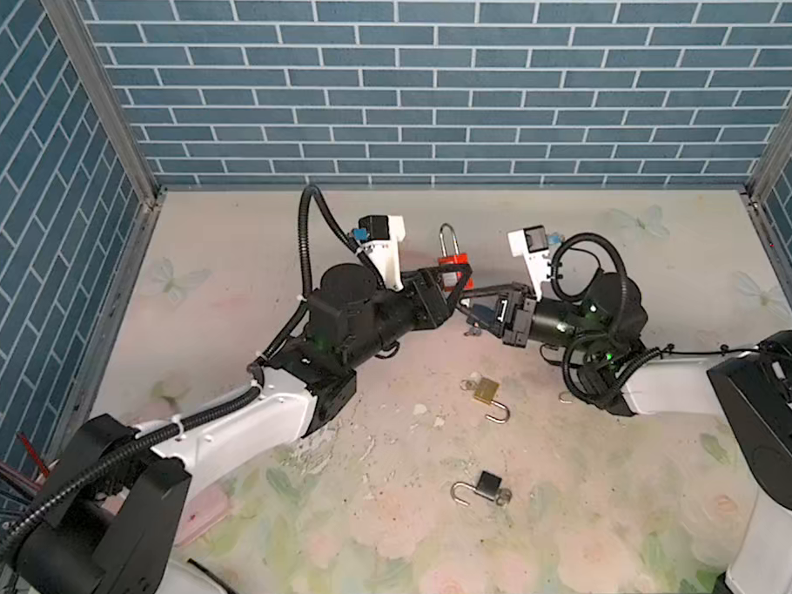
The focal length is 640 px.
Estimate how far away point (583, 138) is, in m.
1.19
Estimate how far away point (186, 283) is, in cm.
108.7
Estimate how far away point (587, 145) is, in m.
1.20
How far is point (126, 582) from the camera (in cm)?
43.9
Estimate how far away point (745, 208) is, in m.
1.23
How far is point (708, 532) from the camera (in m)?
0.84
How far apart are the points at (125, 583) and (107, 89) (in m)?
0.88
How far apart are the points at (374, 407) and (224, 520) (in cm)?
24.7
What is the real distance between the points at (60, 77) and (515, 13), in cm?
71.2
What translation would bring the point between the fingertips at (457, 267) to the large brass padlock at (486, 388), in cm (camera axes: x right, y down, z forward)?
5.0, 18.6, 14.8
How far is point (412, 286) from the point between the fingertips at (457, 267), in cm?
11.0
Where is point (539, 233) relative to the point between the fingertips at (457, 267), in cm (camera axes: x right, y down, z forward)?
10.0, -4.3, -2.8
